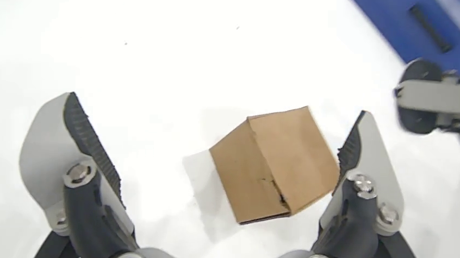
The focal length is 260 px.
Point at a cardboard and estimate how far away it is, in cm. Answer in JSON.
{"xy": [274, 163], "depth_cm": 21.4}
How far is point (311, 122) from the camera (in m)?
0.26
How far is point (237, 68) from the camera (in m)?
0.36
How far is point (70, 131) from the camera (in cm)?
8.1
